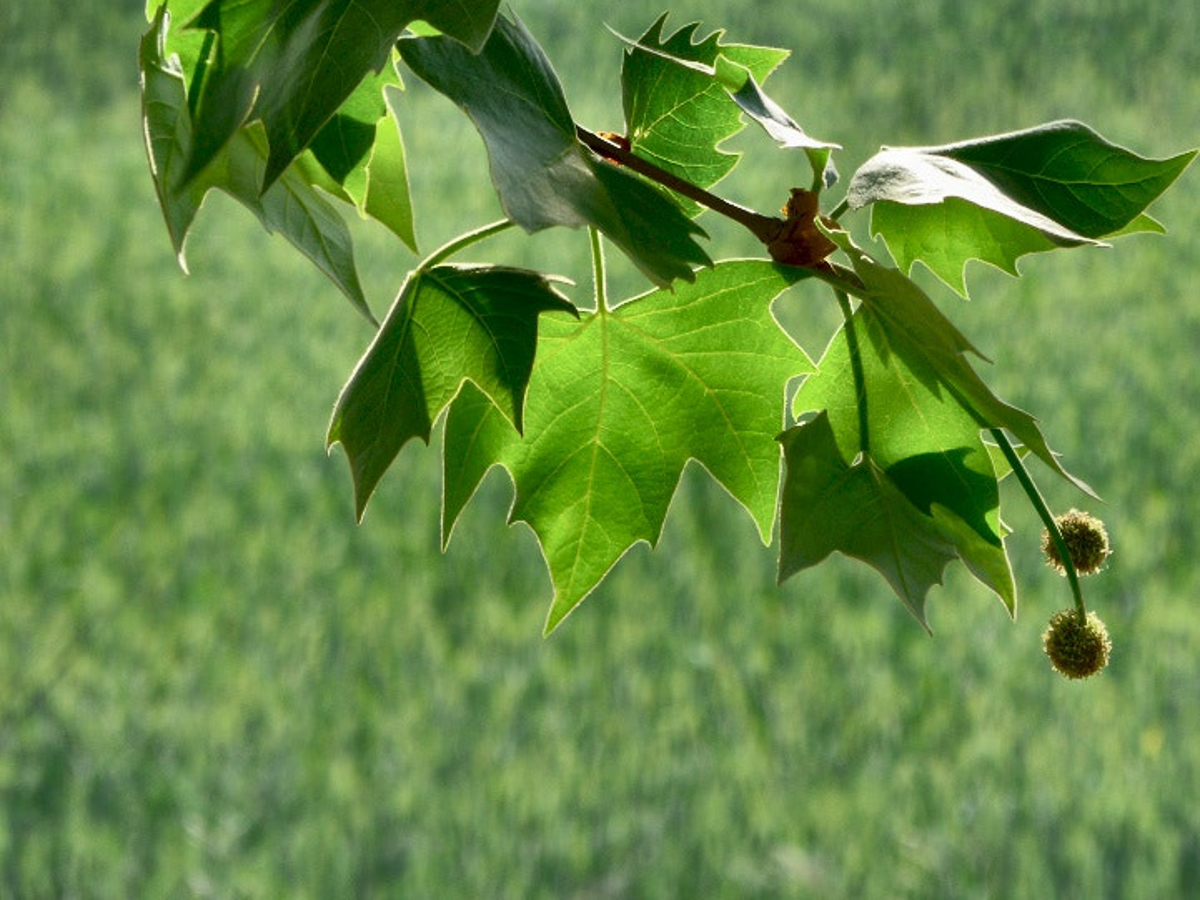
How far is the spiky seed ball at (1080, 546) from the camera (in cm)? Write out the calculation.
Endpoints: (1041, 542), (1110, 542)
Physical size ~ 2.2 cm
Apparent size = 1110 - 1041 = 69 px
Focal length ~ 7780 px
Depth = focal length * physical size / apparent size = 7780 * 2.2 / 69 = 248.1 cm
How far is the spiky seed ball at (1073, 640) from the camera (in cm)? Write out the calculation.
Endpoints: (1073, 609), (1073, 680)
Physical size ~ 2.3 cm
Apparent size = 680 - 609 = 71 px
Depth = focal length * physical size / apparent size = 7780 * 2.3 / 71 = 252.0 cm
